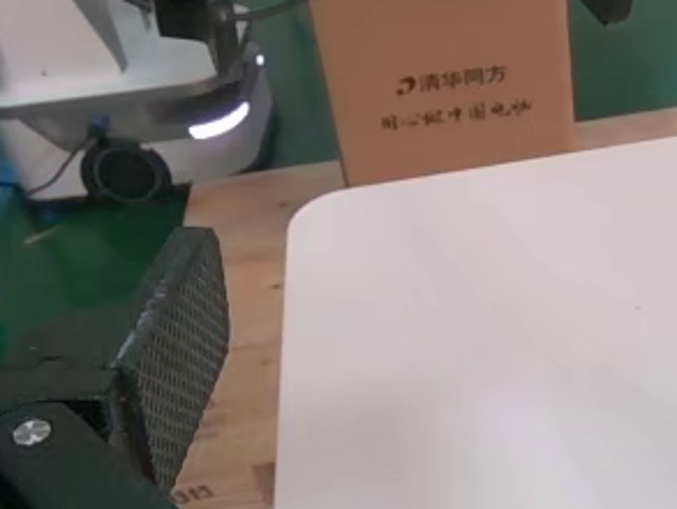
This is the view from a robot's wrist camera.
Is pixel column 668, row 24 farther from the camera than pixel column 322, row 248, or is it the other way around?
Answer:
I think pixel column 668, row 24.
Is pixel column 551, row 260 farther from the camera than pixel column 109, row 70, or is it the other way around?
Answer:
I think pixel column 109, row 70.
Is pixel column 578, row 248 farther from the camera than pixel column 511, row 429, or is it the other way around?
Answer:
I think pixel column 578, row 248.
I want to know how far pixel column 454, row 151 is from the camera.
Answer:
152.8 centimeters from the camera.
